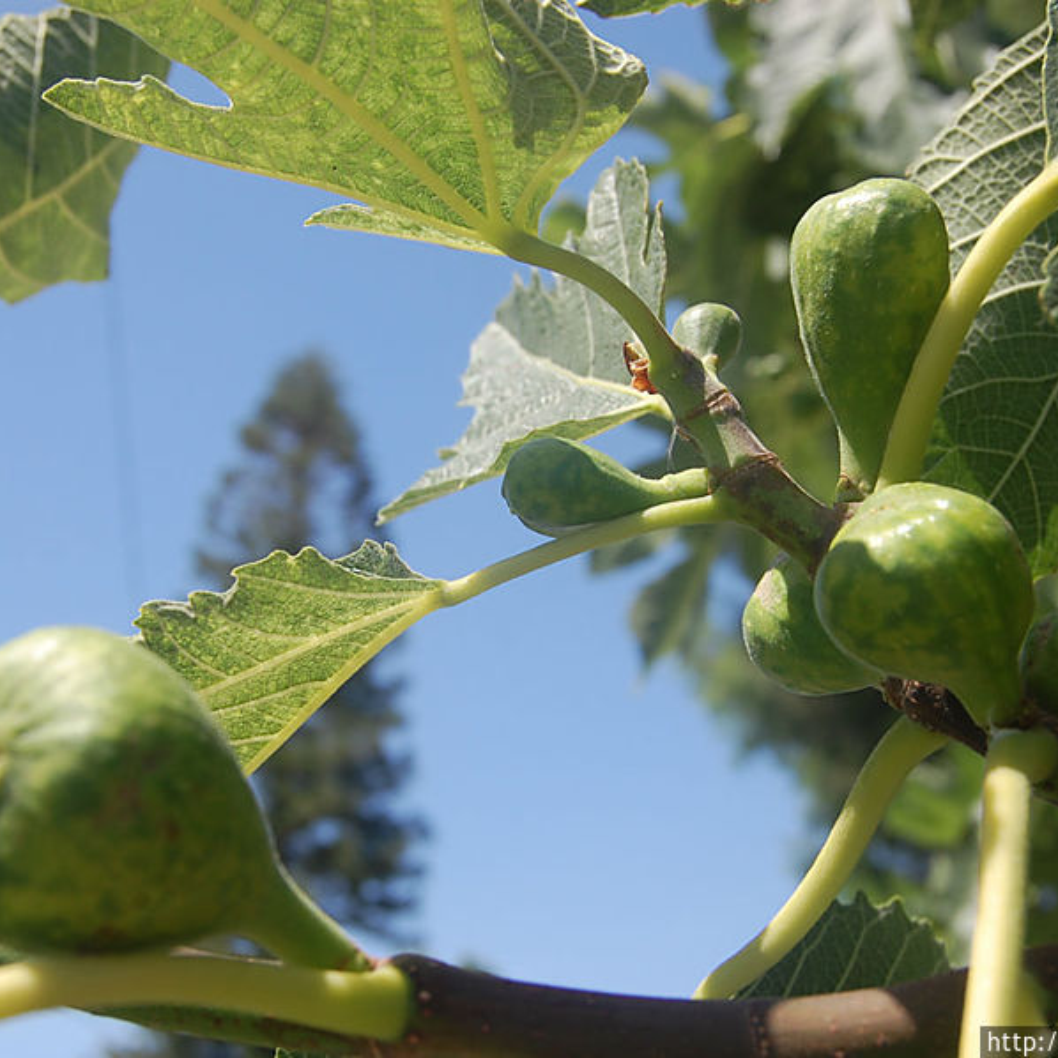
Question: Given the fig stem attachment at (x=961, y=319) and the green fig at (x=101, y=805), return the one closer to the camera.
Answer: green fig

Question: Given the spot at (x=536, y=4) and the spot at (x=78, y=873), return the one closer to the camera.
Answer: spot at (x=78, y=873)

Question: Given the spot at (x=87, y=809) and the spot at (x=487, y=227), return the one closer to the camera.
Answer: spot at (x=87, y=809)

Question: Please give distance of the spot at (x=87, y=809) from the fig stem attachment at (x=961, y=319). Use centimeters. Digits only.
Answer: 15.9

